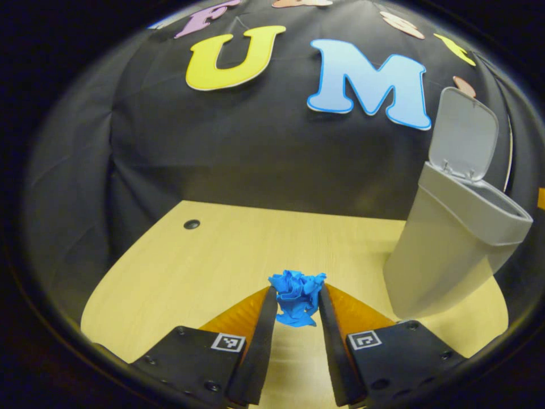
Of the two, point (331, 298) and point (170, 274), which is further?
point (170, 274)

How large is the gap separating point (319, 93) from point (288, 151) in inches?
8.46

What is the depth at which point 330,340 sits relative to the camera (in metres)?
0.062

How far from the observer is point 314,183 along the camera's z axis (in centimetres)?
54.2

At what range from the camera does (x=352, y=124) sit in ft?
1.410

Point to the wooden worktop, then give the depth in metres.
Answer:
(204, 255), 0.419 metres

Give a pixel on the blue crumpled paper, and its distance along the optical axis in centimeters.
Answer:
[296,296], 12.2 centimeters

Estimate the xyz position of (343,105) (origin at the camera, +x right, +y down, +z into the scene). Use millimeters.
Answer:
(184, -312, 401)

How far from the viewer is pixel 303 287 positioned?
124mm

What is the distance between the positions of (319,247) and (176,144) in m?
0.600

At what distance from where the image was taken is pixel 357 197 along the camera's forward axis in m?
0.540

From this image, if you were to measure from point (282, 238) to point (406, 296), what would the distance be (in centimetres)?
35.2

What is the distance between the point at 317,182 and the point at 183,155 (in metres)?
0.469

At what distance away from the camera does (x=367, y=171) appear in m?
0.490

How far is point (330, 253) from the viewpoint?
43.1 cm

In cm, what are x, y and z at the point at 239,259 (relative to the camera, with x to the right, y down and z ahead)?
(-8.1, 14.9, 41.3)

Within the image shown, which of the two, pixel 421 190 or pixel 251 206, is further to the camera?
pixel 251 206

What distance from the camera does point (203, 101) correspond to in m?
0.460

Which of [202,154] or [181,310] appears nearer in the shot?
[181,310]
